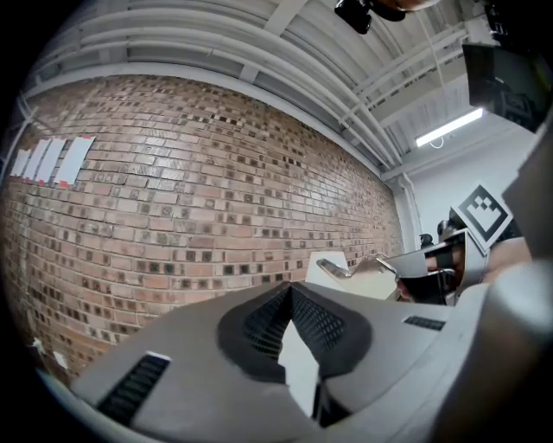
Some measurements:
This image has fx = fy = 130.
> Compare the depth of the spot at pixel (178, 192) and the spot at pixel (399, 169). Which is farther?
spot at pixel (399, 169)
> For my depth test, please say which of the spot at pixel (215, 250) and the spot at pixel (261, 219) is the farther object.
spot at pixel (261, 219)
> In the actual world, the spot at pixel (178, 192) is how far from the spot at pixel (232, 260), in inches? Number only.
15.6
